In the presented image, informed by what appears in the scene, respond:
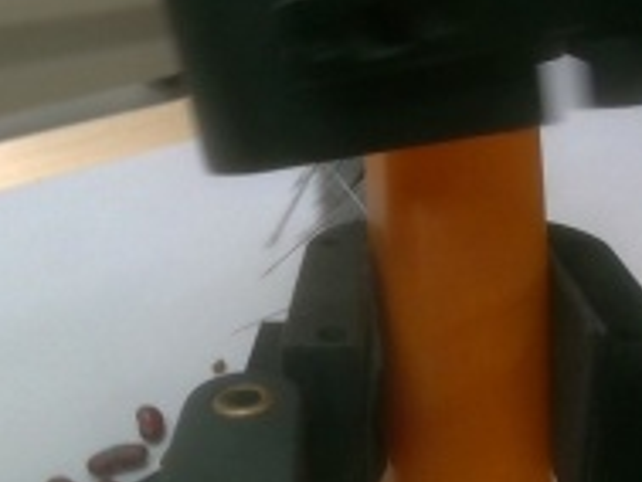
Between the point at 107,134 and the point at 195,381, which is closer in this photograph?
the point at 195,381

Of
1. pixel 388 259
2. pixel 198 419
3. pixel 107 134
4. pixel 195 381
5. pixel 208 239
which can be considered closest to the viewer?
pixel 198 419

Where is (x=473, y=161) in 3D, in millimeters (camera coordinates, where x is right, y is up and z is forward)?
(18, 9, 85)

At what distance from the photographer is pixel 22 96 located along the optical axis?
1.453 metres

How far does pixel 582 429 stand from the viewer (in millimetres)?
79

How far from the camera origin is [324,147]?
93 mm

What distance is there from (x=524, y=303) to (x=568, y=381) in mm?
11

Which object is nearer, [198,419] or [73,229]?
[198,419]

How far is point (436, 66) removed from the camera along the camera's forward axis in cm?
8.6

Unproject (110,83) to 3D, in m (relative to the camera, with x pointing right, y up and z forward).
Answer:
(-0.424, 0.321, 1.533)

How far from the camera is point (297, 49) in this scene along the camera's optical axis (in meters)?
0.087

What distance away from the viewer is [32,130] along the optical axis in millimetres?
1495

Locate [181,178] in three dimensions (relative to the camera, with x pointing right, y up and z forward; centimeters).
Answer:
(-7.2, 3.3, 39.1)

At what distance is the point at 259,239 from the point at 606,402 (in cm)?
27.3

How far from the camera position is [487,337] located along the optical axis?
0.287ft

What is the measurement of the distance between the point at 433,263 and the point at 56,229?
0.292m

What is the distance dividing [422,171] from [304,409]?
3.0 cm

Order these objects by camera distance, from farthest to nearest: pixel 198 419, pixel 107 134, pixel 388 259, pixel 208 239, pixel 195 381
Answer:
pixel 107 134 > pixel 208 239 > pixel 195 381 > pixel 388 259 > pixel 198 419

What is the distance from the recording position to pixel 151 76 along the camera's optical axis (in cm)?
156.8

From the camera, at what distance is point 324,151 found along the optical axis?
0.308ft

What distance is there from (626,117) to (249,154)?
43.5 centimetres

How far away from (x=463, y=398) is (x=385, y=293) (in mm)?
16

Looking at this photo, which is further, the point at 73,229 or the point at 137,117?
the point at 137,117
